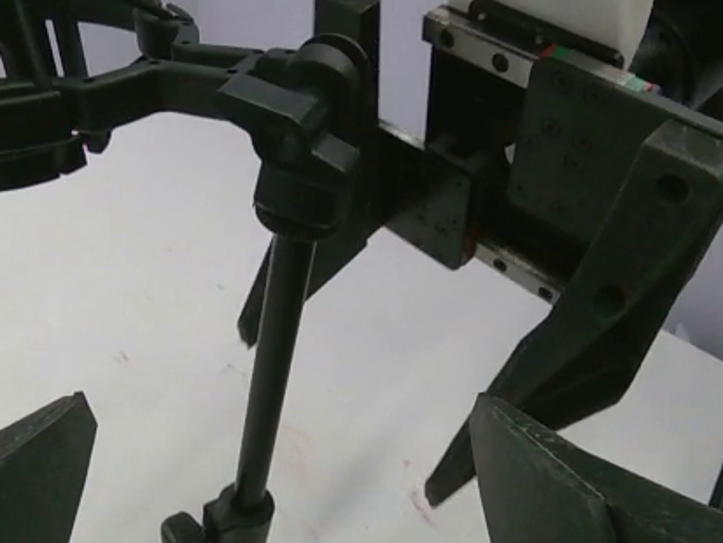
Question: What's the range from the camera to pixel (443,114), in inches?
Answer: about 9.5 in

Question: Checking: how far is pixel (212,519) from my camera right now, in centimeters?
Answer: about 21.7 cm

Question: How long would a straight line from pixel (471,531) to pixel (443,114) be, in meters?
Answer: about 0.293 m

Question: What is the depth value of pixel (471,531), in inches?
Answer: about 17.0 in

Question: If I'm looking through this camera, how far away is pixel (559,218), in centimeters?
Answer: about 21.6 cm

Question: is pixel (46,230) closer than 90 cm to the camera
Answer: yes

